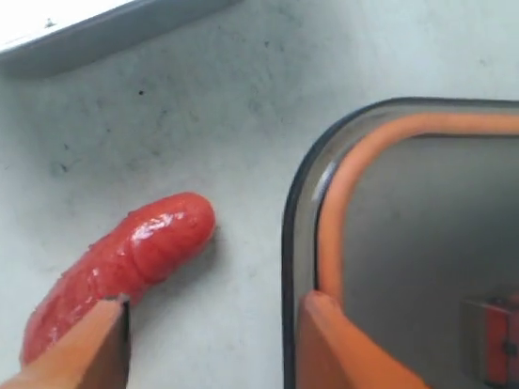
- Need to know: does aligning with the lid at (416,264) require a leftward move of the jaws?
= no
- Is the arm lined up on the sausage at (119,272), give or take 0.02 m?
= no
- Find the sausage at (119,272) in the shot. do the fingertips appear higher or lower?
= lower
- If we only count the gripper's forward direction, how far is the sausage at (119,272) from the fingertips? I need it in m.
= 0.045
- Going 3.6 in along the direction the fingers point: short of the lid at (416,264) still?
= no
